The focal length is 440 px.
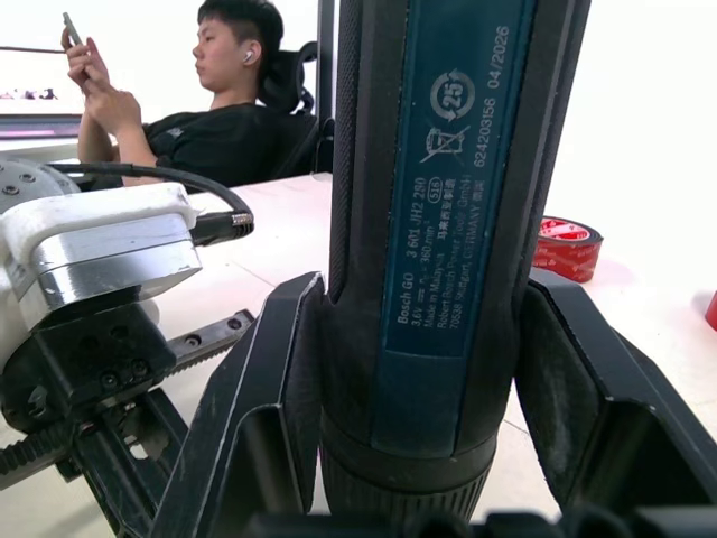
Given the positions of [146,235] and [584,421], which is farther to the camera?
[146,235]

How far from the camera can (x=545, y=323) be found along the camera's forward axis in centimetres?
7.1

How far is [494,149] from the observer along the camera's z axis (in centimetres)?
6.2

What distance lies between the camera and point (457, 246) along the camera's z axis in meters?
0.067

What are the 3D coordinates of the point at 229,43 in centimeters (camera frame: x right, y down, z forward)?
(-29.0, -50.6, 97.9)

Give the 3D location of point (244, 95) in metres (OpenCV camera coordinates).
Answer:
(-0.271, -0.412, 1.047)

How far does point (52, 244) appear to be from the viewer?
9.9 centimetres

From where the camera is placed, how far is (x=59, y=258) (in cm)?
9.9

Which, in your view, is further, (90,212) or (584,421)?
(90,212)

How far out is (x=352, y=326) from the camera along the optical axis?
0.077 metres

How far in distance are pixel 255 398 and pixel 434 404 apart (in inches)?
1.29

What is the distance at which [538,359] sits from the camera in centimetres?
7.3

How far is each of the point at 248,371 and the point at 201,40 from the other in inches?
44.13

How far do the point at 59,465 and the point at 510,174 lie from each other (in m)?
0.151

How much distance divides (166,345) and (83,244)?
0.180 feet

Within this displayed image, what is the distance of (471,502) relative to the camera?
0.301 feet
